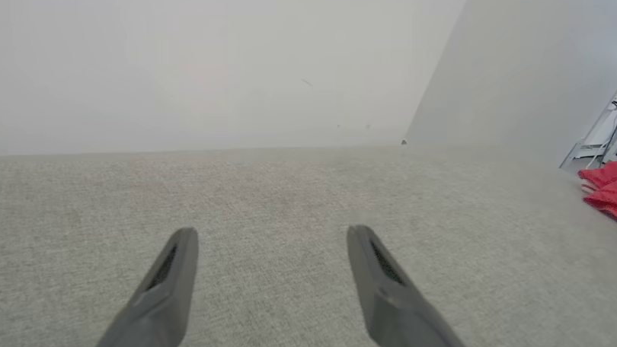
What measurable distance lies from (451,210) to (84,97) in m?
0.364

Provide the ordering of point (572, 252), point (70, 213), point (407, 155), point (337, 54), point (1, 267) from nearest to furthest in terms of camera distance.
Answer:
point (1, 267), point (70, 213), point (572, 252), point (407, 155), point (337, 54)

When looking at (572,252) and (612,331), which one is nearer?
(612,331)

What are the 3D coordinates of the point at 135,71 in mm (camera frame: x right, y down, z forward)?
(-183, -109, 384)

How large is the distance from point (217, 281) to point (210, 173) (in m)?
0.110

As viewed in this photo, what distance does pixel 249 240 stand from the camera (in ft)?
0.711

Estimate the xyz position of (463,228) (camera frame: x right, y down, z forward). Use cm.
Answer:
(11.3, 4.1, 28.5)

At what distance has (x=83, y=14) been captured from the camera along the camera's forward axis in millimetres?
329

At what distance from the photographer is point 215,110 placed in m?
0.465

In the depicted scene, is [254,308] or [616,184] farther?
[616,184]

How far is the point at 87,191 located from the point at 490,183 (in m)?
0.354

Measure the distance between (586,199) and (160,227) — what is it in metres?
0.430

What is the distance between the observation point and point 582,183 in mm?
473

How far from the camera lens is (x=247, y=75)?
1.532 ft

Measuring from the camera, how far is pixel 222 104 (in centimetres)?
46.7

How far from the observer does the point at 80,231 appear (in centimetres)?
19.2

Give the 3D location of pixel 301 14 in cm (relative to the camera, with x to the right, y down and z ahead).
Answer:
(-0.9, -19.8, 46.7)

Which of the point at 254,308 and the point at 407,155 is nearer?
the point at 254,308

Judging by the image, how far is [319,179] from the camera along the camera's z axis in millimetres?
301

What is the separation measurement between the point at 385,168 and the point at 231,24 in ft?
0.782

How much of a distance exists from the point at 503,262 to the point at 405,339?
0.730ft

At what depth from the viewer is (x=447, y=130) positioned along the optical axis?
2.672 feet

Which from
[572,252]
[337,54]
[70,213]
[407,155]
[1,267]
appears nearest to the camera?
[1,267]
